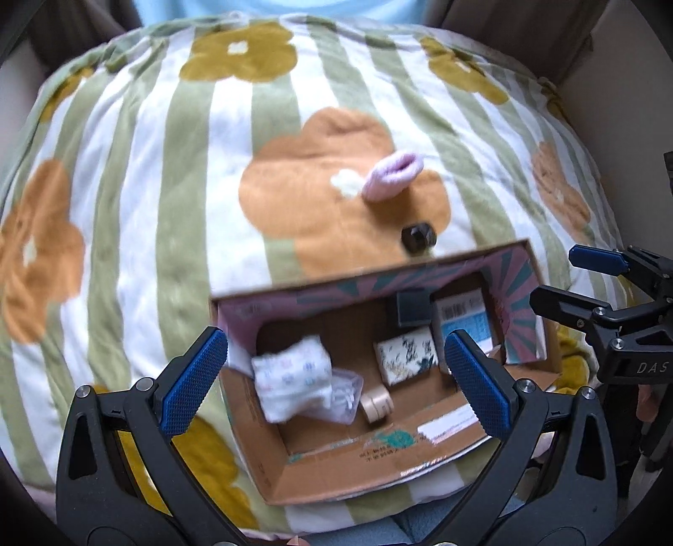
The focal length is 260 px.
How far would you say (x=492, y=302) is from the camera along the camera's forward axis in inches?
12.76

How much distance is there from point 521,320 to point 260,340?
0.324m

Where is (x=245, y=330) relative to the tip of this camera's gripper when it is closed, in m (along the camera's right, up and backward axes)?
(-0.086, -0.018, -0.102)

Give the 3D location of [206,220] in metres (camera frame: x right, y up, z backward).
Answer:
(-0.163, 0.069, -0.291)

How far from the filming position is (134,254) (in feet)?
0.834

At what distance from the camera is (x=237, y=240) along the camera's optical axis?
0.966ft

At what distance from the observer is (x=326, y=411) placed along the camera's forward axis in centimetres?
25.0

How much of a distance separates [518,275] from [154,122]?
1.895ft

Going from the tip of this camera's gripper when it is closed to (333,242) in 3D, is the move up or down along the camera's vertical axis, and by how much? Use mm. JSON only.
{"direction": "up", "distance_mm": 75}

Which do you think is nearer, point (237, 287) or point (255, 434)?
point (255, 434)

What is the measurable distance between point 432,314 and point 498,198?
0.850 feet

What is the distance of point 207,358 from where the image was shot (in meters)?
0.091

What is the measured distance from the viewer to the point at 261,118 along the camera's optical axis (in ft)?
1.105

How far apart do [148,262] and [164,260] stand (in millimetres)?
24

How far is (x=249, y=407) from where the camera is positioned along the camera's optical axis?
7.46 inches

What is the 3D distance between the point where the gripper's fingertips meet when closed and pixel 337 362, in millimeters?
156

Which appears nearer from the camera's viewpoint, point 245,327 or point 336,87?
point 245,327

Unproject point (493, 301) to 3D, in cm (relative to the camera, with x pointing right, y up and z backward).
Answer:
(22.5, -3.8, -32.4)

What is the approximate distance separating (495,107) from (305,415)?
0.731 metres

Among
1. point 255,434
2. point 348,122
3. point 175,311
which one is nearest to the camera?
point 255,434

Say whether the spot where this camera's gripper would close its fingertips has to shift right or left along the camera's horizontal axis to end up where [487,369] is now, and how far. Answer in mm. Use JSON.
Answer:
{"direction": "right", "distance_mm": 54}

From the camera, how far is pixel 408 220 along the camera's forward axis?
33.3 centimetres

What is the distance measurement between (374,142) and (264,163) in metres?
0.172

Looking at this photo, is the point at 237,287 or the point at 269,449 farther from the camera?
the point at 237,287

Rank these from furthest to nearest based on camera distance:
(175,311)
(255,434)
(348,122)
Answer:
1. (348,122)
2. (175,311)
3. (255,434)

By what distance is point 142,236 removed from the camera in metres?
0.263

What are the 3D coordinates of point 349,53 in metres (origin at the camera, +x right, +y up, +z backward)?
(0.027, 0.471, -0.401)
